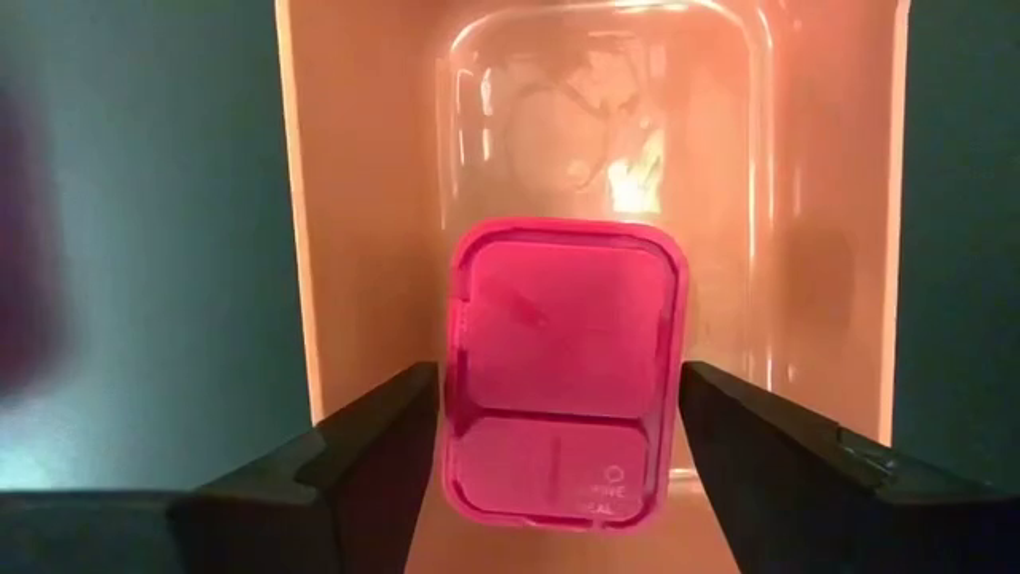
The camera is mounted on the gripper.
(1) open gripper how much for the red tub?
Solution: 4.6 cm
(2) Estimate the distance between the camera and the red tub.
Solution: 10.2 cm
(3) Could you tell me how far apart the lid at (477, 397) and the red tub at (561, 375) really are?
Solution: 1.7 cm
